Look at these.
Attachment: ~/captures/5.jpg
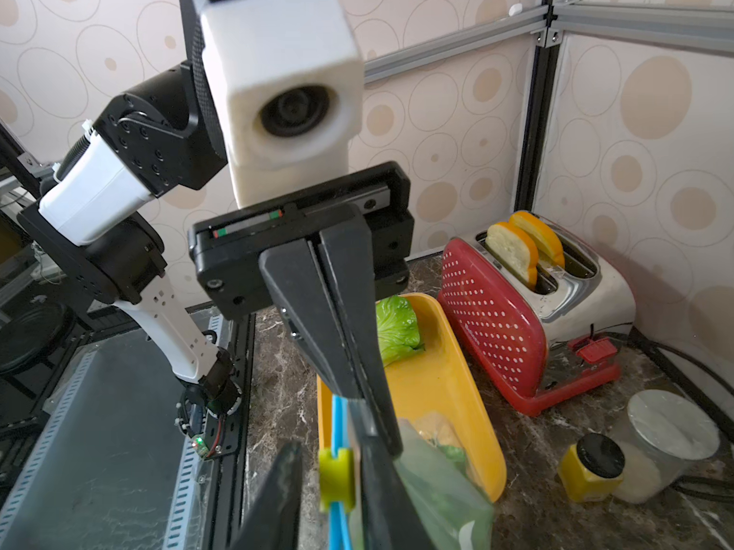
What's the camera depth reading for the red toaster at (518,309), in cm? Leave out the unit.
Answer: 46
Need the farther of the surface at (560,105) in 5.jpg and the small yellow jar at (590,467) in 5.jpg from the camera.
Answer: surface at (560,105) in 5.jpg
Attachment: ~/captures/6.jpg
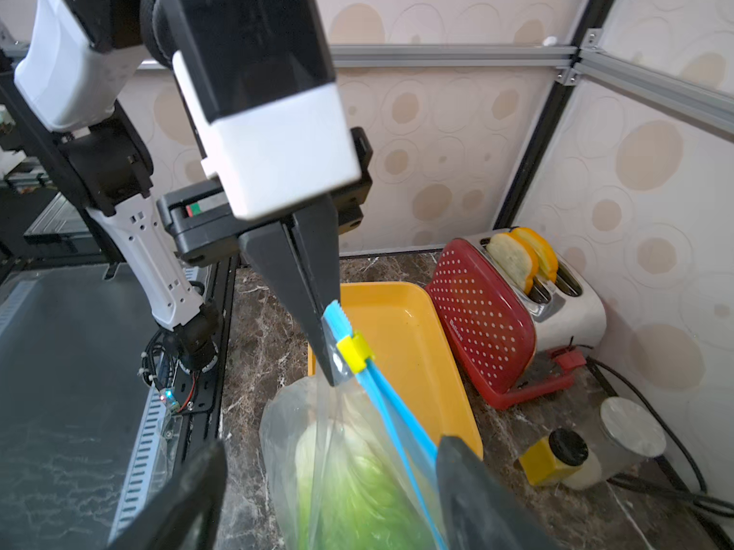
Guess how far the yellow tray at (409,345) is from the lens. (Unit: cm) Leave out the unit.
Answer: 66
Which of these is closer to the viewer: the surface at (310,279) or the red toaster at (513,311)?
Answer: surface at (310,279)
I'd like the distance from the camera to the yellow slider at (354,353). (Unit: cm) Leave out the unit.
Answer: 13
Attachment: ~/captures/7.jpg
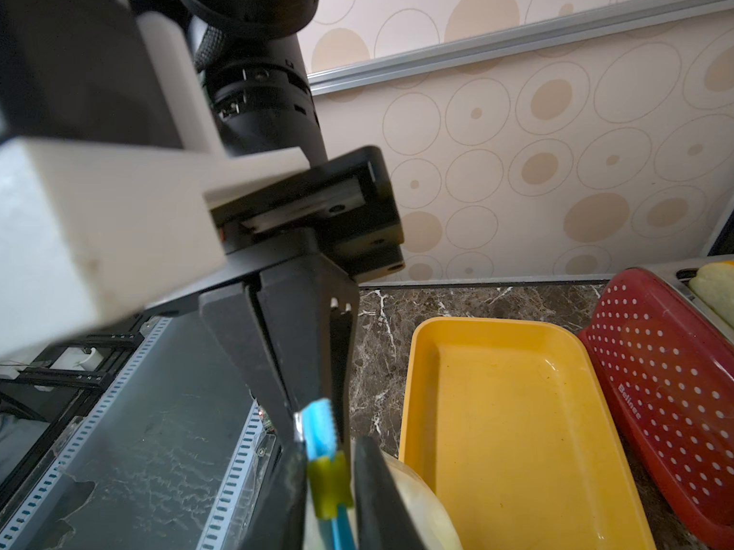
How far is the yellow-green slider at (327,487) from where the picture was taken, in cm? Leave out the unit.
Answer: 9
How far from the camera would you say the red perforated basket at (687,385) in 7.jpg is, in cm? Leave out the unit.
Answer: 38
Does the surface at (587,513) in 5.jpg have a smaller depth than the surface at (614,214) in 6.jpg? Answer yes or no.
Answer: yes
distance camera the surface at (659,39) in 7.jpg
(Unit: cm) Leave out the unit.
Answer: 51
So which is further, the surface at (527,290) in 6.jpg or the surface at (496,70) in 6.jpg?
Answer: surface at (496,70) in 6.jpg
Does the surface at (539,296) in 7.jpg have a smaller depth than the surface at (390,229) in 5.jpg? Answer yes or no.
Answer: no
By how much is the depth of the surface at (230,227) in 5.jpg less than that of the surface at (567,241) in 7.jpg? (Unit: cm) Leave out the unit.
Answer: 59
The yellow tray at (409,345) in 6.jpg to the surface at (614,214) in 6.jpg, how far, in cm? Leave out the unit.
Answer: 45
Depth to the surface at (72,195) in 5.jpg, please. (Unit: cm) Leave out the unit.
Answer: 25
